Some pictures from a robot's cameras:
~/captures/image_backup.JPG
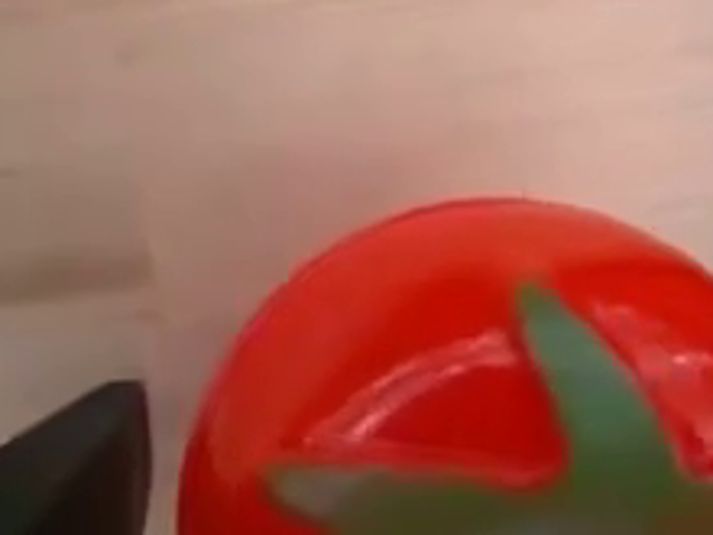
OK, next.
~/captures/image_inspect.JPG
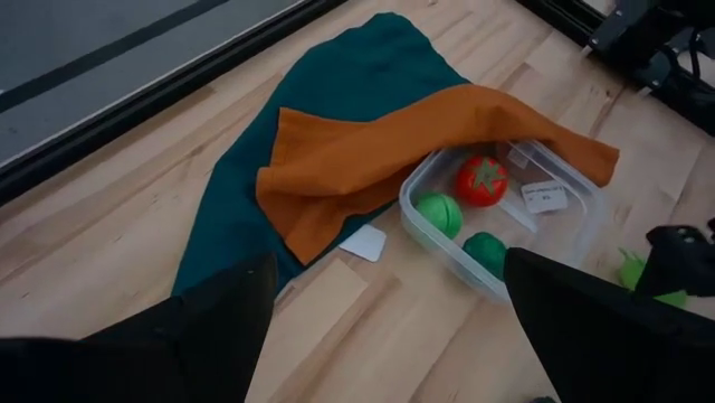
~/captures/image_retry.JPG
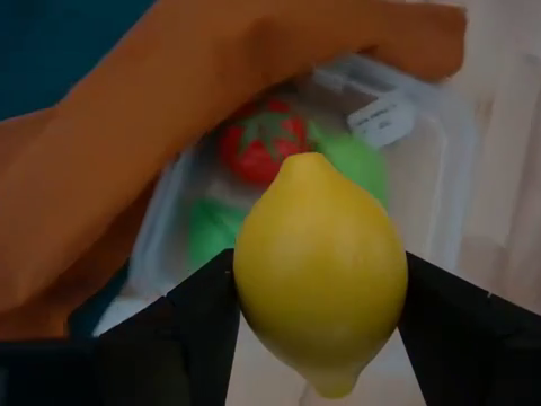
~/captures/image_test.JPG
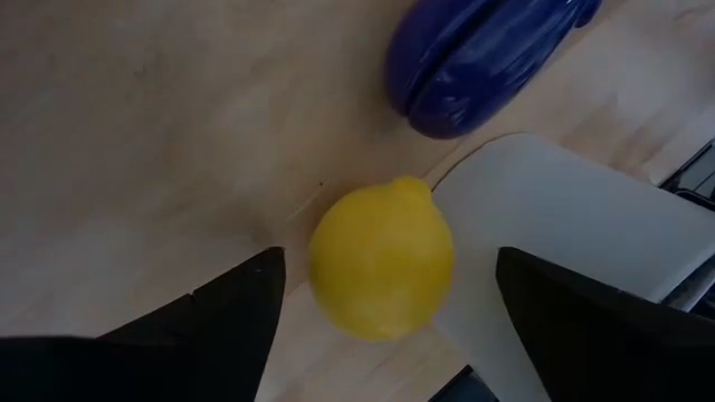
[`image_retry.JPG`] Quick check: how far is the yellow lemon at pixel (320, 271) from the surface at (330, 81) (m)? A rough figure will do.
0.21 m
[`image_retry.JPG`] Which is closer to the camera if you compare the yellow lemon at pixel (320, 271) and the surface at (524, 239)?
the yellow lemon at pixel (320, 271)
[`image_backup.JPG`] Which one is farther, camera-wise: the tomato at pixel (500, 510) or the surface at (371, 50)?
the surface at (371, 50)
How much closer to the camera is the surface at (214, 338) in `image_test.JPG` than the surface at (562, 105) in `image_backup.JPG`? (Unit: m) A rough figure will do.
0.05 m
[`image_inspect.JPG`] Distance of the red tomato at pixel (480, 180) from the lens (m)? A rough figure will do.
0.38 m
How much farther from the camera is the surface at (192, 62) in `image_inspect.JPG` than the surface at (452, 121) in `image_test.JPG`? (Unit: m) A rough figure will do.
0.33 m
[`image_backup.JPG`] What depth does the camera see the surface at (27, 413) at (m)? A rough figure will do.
0.11 m
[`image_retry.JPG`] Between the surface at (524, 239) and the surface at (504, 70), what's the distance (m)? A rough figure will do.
0.16 m
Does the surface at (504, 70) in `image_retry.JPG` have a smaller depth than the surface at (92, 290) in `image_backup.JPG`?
no
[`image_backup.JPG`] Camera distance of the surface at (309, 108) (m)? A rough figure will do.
0.11 m
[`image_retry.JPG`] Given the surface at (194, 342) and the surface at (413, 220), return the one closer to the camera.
the surface at (194, 342)
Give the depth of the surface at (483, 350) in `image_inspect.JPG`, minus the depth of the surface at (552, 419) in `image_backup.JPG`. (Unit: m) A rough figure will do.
0.28 m
